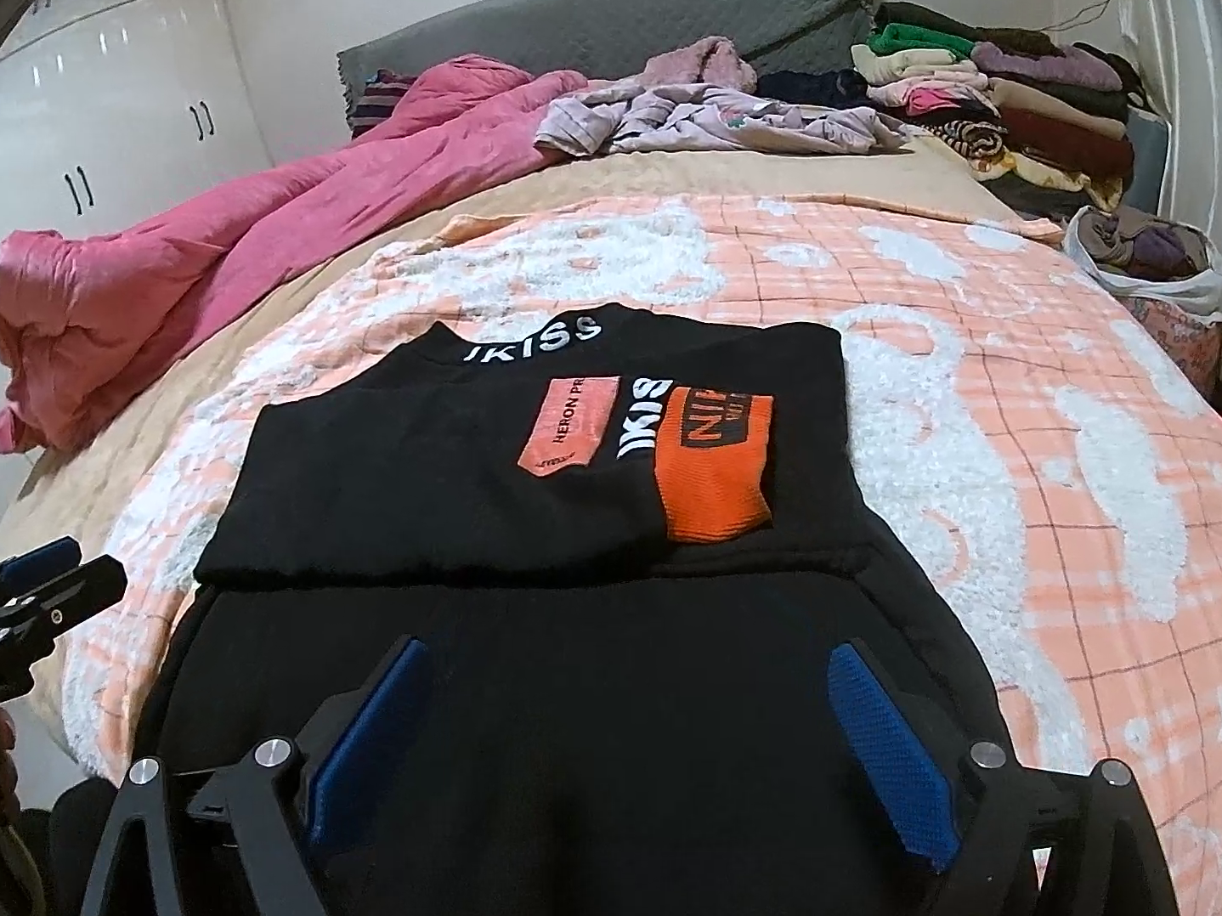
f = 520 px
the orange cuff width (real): 1.9 inches
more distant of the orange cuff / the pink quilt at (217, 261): the pink quilt
